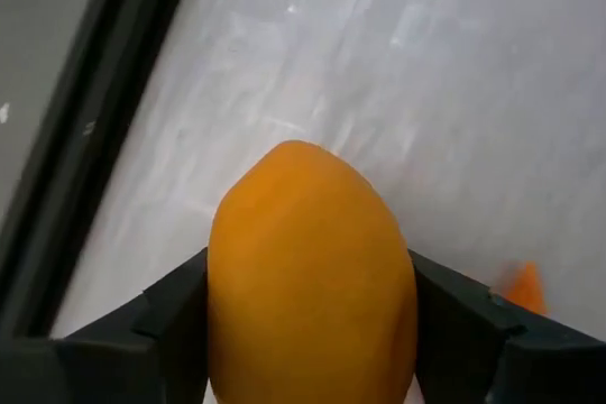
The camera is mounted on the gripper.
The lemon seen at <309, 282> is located 4 cm from the end effector's fingertips.
